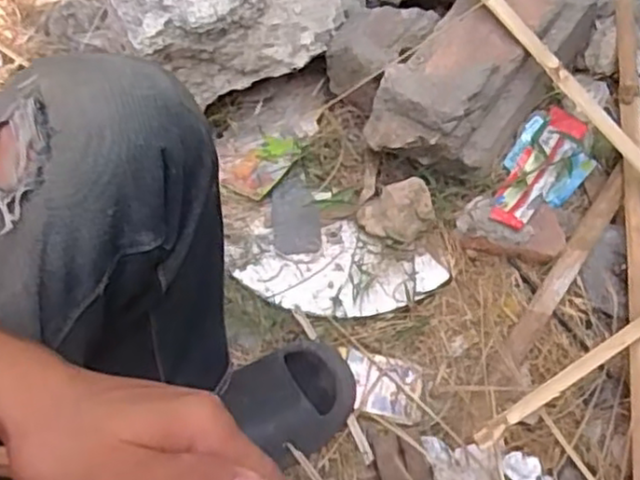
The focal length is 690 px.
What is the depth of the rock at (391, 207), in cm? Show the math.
Edge pixels: (356, 212), (435, 212)
Physical size ≈ 10.3 cm
Size in the image = 435 - 356 = 79 px
Depth = focal length * physical size / size in the image = 690 * 10.3 / 79 = 90.0 cm
